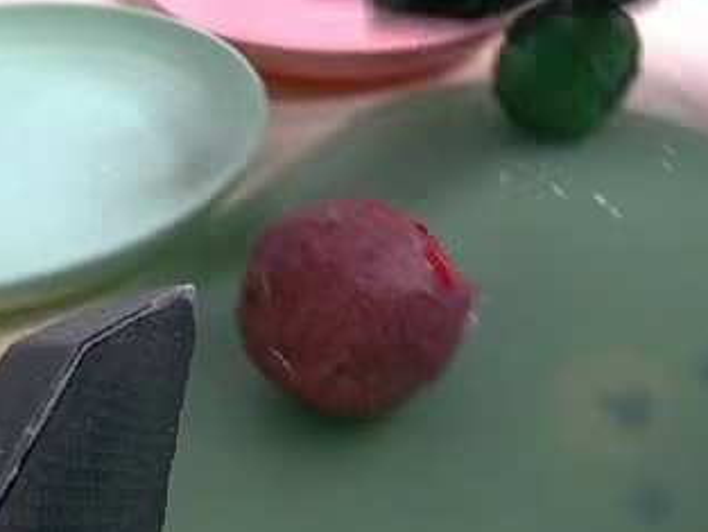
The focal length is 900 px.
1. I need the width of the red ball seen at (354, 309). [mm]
I'd estimate 57 millimetres.
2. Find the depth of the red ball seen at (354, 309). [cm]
I'd estimate 21.5 centimetres.
